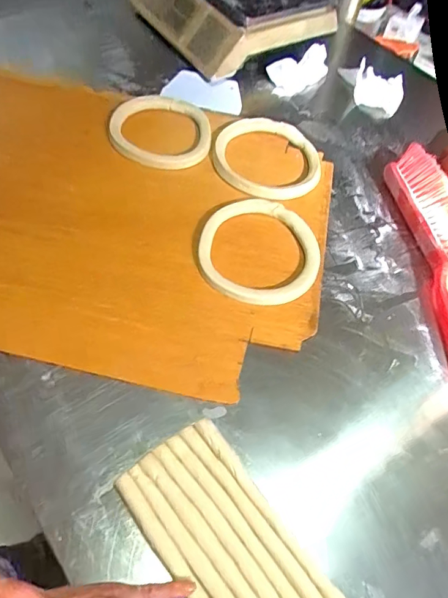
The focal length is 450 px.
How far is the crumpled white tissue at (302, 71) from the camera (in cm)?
93.5
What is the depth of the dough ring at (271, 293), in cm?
64.8
